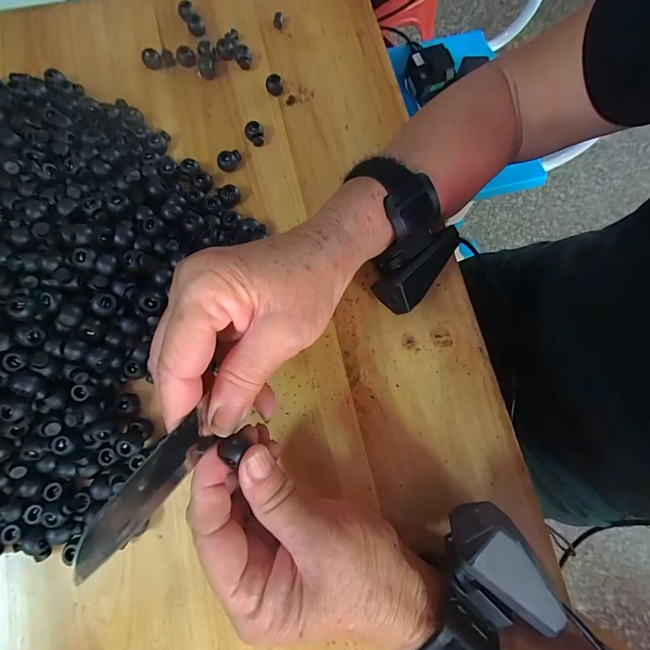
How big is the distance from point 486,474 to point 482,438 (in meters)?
0.024

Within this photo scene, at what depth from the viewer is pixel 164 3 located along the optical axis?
0.338 metres

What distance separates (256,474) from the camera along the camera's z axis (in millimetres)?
170

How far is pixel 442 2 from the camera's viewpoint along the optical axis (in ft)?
4.623

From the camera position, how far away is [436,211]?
0.230 metres

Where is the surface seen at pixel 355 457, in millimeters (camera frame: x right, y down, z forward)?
(21, 92, 251)

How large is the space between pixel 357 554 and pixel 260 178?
276 millimetres

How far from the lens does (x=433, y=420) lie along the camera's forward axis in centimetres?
25.8

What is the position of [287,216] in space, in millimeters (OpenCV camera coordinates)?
(-31, -89, 293)

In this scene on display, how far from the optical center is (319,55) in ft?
1.094

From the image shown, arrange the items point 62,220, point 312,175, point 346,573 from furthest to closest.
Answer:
point 312,175, point 62,220, point 346,573

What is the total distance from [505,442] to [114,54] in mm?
467

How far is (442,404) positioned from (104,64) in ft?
1.367

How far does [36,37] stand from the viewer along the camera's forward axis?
1.090 feet

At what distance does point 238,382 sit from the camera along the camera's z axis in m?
0.171

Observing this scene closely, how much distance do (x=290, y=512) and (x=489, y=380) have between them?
174mm

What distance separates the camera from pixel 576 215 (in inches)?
44.04

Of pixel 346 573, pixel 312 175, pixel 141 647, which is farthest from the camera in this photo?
pixel 312 175

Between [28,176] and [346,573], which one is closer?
[346,573]

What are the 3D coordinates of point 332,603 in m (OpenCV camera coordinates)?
(0.003, 0.120, 0.154)

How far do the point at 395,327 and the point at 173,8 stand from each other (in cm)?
35.9

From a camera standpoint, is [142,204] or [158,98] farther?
[158,98]

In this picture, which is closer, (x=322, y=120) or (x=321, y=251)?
(x=321, y=251)
